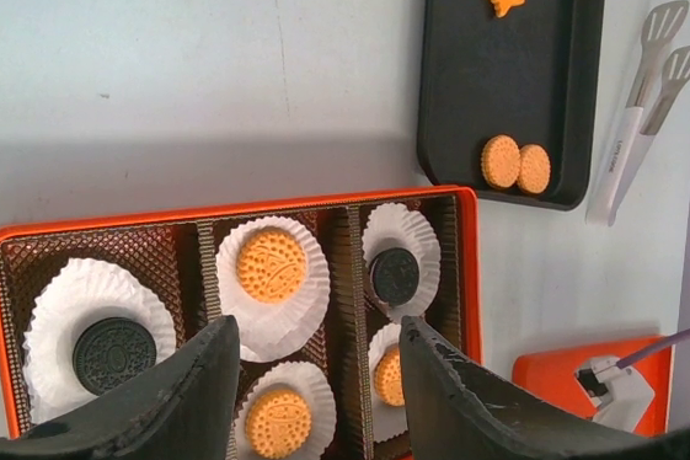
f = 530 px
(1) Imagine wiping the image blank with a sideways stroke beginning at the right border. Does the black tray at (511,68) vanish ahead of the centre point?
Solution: yes
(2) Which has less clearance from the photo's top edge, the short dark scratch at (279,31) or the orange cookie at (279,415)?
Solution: the short dark scratch
